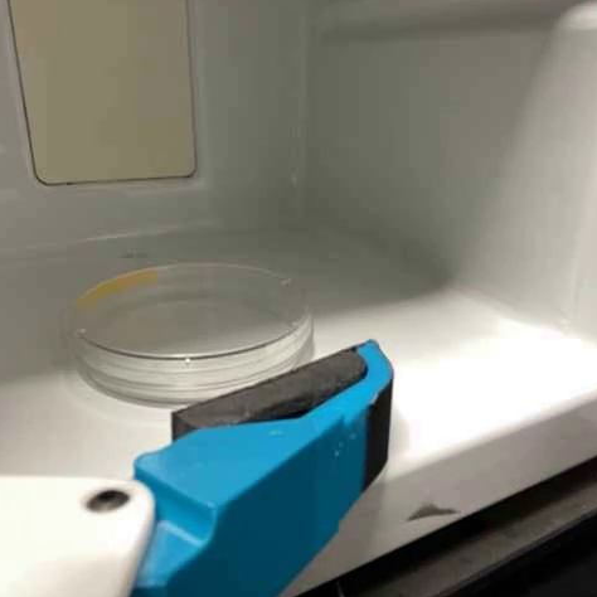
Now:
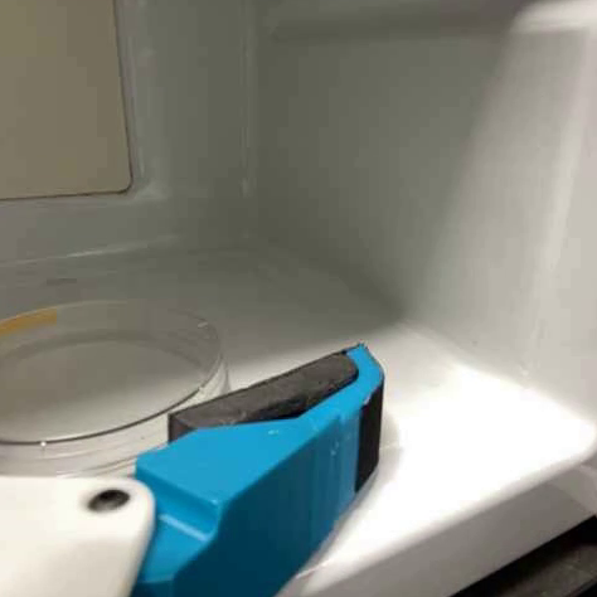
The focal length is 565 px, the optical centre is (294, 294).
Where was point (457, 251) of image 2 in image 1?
[505, 220]
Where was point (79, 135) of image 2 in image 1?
[153, 124]
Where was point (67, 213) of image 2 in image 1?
[140, 195]
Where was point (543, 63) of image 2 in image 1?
[586, 56]
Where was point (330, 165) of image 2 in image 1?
[382, 150]
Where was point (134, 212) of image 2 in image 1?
[197, 194]
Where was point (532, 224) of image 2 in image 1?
[574, 193]
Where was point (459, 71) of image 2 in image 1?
[509, 63]
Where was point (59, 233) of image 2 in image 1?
[133, 213]
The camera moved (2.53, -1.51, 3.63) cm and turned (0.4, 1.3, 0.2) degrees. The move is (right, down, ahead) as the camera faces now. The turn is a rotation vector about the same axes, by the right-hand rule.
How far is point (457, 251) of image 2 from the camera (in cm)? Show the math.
Match in image 1: (505, 220)
Lens distortion: small
Corrected for the turn = (505, 220) rotated by (-0.4, -1.3, -0.2) degrees = (490, 224)
Disparity in x = 490 - 457 = 33 px
Pixels from centre = 490 - 294 = 196 px
Depth = (focal length · move right - pixels from centre · move ahead) / disparity = (565 · 2.53 - 196 · 3.63) / 33 = (1429.45 - 711.48) / 33 = 717.97 / 33 = 21.8 cm
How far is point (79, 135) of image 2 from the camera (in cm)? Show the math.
Match in image 1: (153, 124)
Lens distortion: small
Corrected for the turn = (153, 124) rotated by (-0.4, -1.3, -0.2) degrees = (139, 128)
Disparity in x = 139 - 79 = 60 px
Pixels from centre = 139 - 294 = -155 px
Depth = (focal length · move right - pixels from centre · move ahead) / disparity = (565 · 2.53 - (-155) · 3.63) / 60 = (1429.45 - (-562.65)) / 60 = 1992.1 / 60 = 33.2 cm
